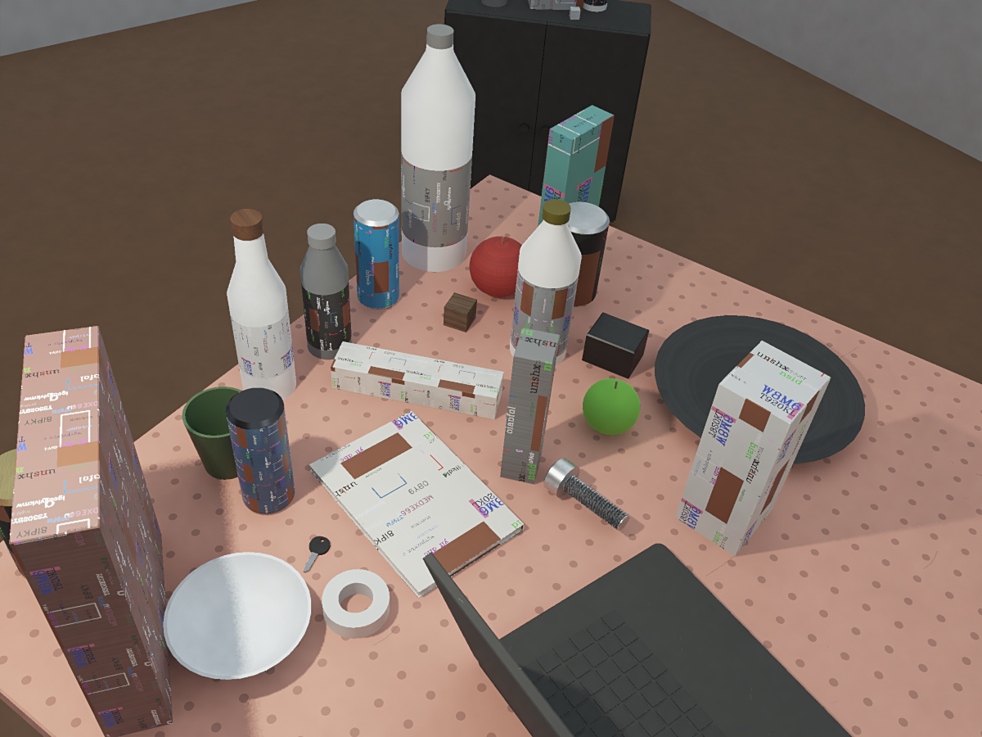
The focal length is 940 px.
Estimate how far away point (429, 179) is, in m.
1.143
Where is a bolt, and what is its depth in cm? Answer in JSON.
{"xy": [583, 493], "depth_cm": 95.6}
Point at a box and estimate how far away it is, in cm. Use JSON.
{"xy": [91, 531], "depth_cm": 59.4}
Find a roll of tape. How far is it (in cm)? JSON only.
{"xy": [359, 620], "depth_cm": 84.3}
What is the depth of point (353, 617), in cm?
84.4
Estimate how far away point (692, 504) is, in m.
0.944
